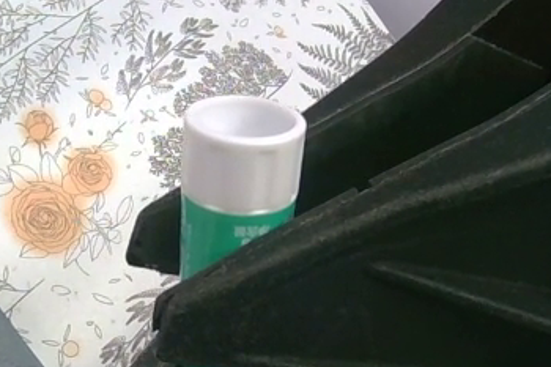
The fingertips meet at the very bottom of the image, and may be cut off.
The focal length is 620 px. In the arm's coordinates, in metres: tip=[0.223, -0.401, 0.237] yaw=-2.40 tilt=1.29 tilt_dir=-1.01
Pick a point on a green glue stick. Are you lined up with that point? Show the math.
Green glue stick: pixel (241, 145)
Where the gripper would land if lowered straight down: (225, 351)
Error right in the image ≈ -0.033 m, after correcting for the viewing angle (in raw pixels, the point is right of the landing spot)
Error up in the image ≈ 0.014 m
Image right, in the arm's axes = (cos(yaw), sin(yaw)) = (cos(-2.40), sin(-2.40)) = (-0.737, -0.675)
Image up, in the arm's axes = (-sin(yaw), cos(yaw)) = (0.675, -0.737)
Move = error right · image right + error up · image up = -0.033 · (-0.737, -0.675) + 0.014 · (0.675, -0.737) = (0.034, 0.012) m
Target = tip + move = (0.223, -0.401) + (0.034, 0.012) = (0.257, -0.389) m
Length of the move = √(0.034² + 0.012²) = 0.036 m
Lined up (within 0.02 m)? 0.036 ≥ 0.02, so no
